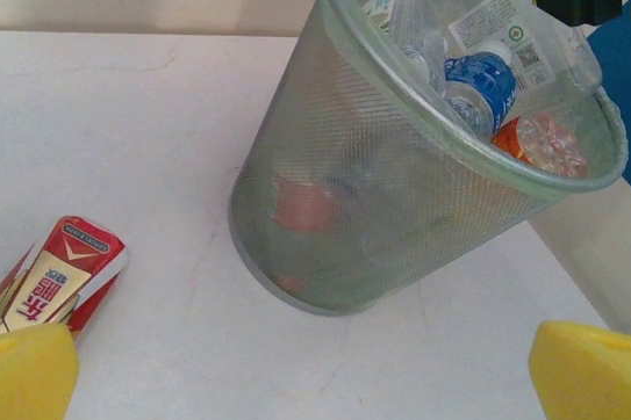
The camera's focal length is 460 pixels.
If the camera were centred on the red-labelled bottle at x=61, y=279 and should pan to centre the blue-labelled bottle at x=479, y=91, which pan direction would be an error, right or left?
left
To separate the green-labelled bottle at x=393, y=1 from the gripper, is it good advice to move the green-labelled bottle at x=393, y=1 toward the camera image's right?
yes
If a scanner read the photo column by column starting from the right, which would it reach first: the red-labelled bottle at x=61, y=279 or the blue-labelled bottle at x=479, y=91?
the blue-labelled bottle
To push the orange bottle at x=540, y=142 off the farther of the photo's left and right edges, which side of it do I poke, left or right?
right
Counting objects from the left edge of the photo, would the green-labelled bottle at x=393, y=1 be counted before the orange bottle at x=540, y=142?
yes
